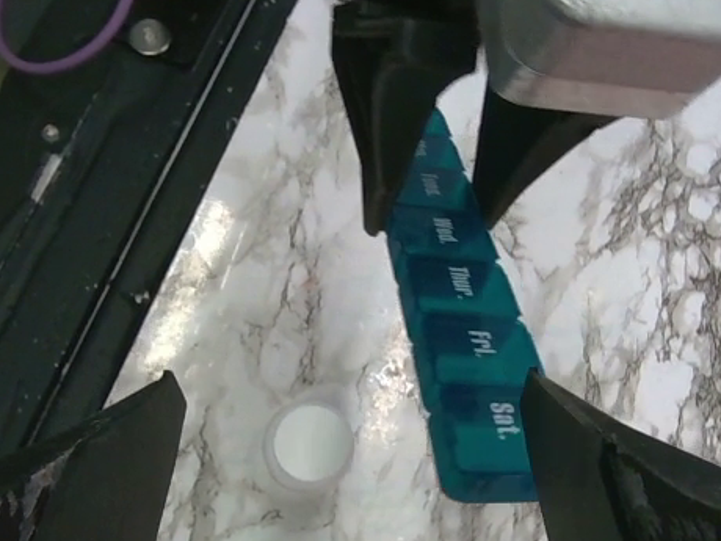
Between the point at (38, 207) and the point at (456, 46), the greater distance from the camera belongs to the point at (38, 207).
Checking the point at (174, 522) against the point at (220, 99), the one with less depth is the point at (174, 522).
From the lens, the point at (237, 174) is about 0.45 m away.
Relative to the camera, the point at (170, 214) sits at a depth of 0.44 m.
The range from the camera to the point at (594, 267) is 0.46 m.
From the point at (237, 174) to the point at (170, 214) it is 0.05 m.
